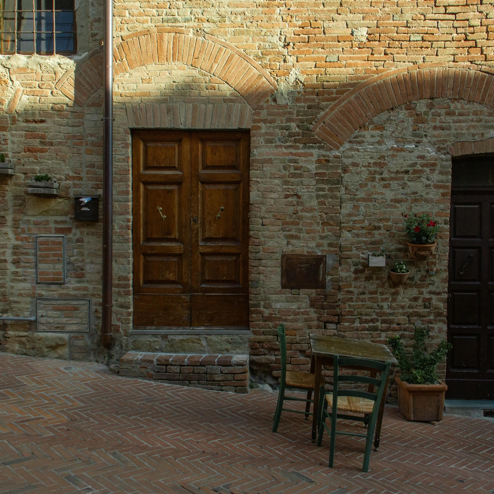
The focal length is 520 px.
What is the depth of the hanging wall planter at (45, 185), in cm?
608.2
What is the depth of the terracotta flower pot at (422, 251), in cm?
595.7
